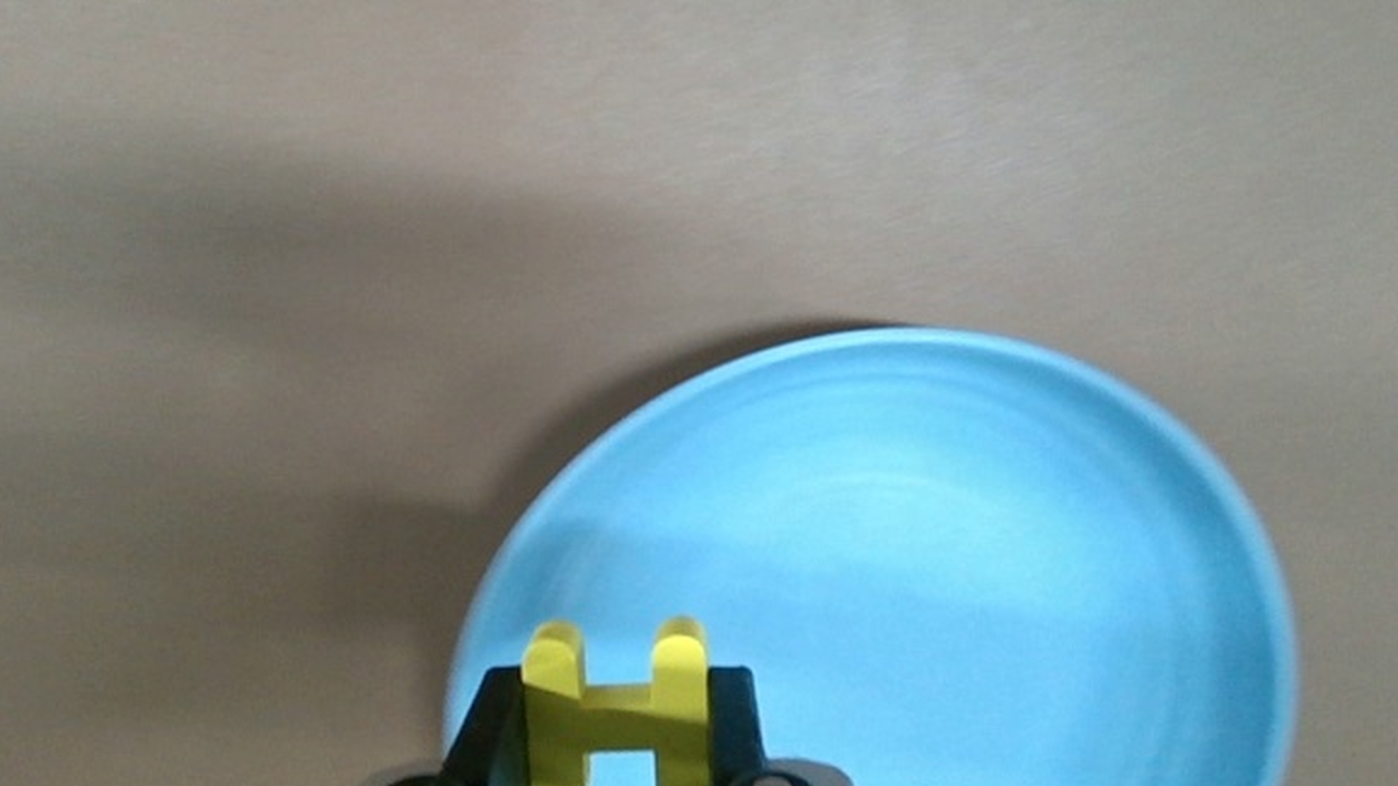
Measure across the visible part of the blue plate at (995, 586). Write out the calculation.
Real size: about 17.8 cm
Edge pixels: (551, 487), (1294, 693)
Size in the image = sqrt((1294 - 551)^2 + (693 - 487)^2) = 771 px
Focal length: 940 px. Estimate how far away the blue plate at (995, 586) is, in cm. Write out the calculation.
Depth = focal length * real size / size in the image = 940 * 17.8 / 771 = 21.7 cm
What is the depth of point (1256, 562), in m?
0.210
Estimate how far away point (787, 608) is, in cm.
22.7
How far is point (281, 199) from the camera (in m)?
0.205
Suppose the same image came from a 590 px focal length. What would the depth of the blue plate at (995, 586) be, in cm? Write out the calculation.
Depth = focal length * real size / size in the image = 590 * 17.8 / 771 = 13.6 cm
